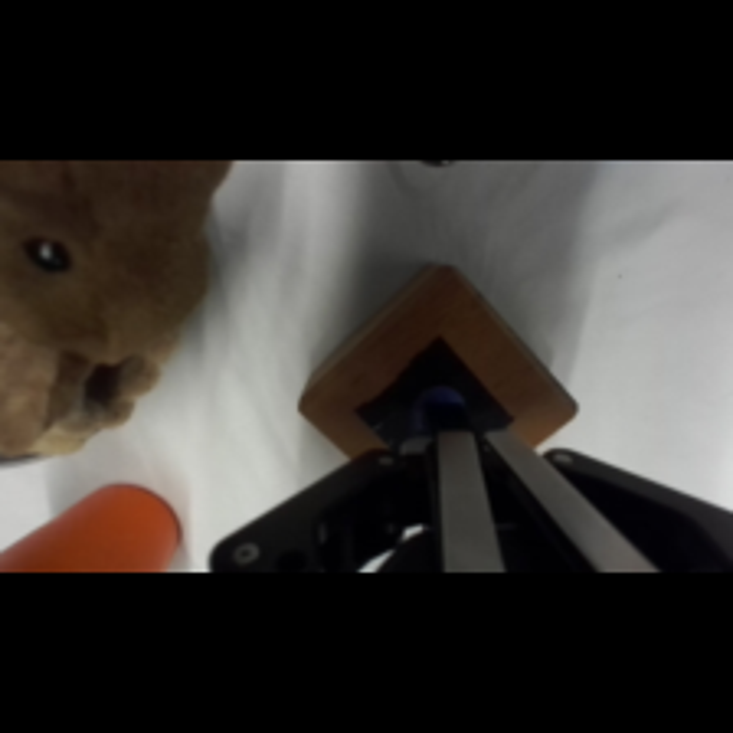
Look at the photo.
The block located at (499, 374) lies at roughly 16.6 cm from the camera.
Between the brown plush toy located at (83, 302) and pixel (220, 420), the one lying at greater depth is pixel (220, 420).
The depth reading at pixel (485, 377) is 16.7 cm.
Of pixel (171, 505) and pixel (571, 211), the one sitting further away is pixel (171, 505).
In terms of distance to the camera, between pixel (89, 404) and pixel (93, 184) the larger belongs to pixel (89, 404).
